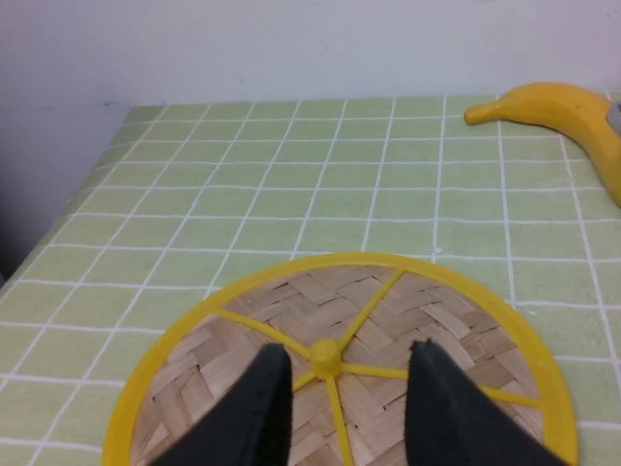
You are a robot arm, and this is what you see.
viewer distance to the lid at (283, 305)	0.331 meters.
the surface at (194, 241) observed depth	0.401 meters.
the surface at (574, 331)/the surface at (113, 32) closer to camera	The surface at (574, 331).
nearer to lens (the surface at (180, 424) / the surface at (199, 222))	The surface at (180, 424).
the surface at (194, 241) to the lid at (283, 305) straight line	0.101 meters.
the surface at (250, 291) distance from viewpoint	0.346 meters.
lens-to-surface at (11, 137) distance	0.627 meters.
